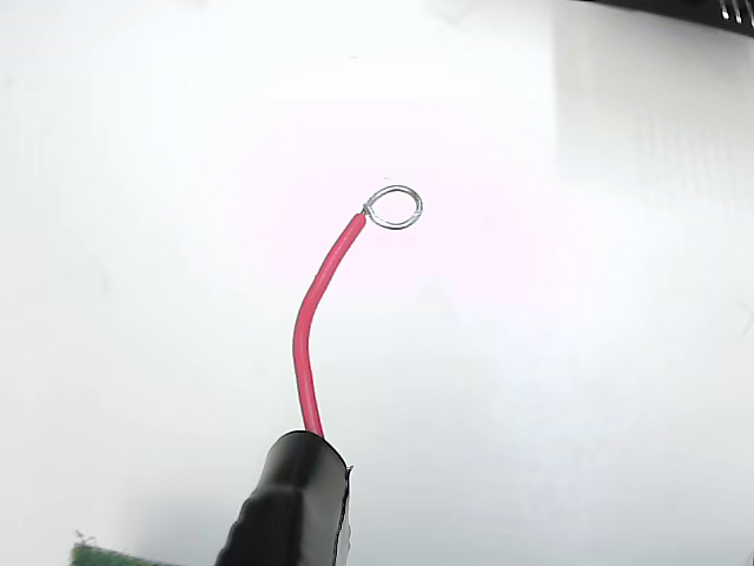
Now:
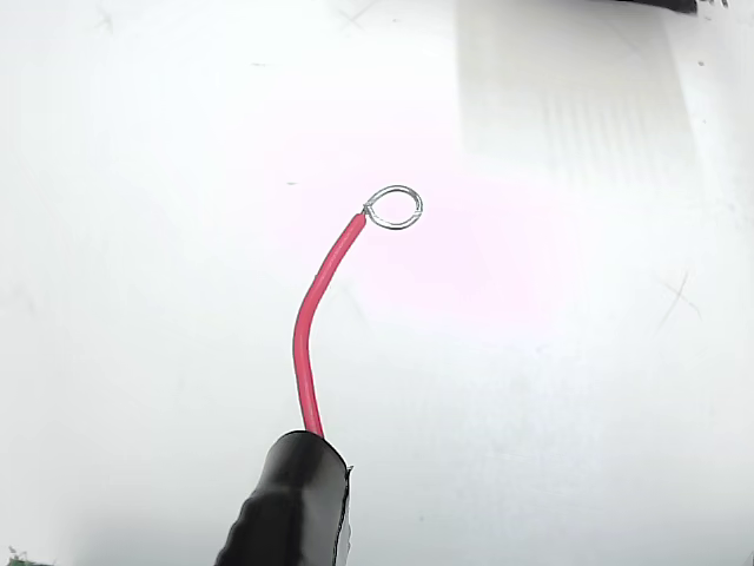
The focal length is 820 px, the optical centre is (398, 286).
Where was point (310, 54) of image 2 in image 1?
[409, 53]
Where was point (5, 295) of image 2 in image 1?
[79, 270]
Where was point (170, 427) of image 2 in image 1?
[250, 418]
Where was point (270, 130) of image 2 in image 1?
[367, 125]
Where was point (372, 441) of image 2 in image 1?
[457, 446]
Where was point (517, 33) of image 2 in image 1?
[614, 51]
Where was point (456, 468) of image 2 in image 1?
[537, 478]
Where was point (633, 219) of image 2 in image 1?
[717, 245]
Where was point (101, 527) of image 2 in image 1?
[169, 515]
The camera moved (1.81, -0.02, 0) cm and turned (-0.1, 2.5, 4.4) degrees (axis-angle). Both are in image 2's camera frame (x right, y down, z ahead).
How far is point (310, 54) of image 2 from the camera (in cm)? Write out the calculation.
In image 1: (409, 53)
Lens distortion: too large to triangulate
Estimated depth ≈ 29.9 cm
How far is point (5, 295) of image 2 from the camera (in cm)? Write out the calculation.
In image 1: (79, 270)
Lens distortion: too large to triangulate
Estimated depth ≈ 25.5 cm
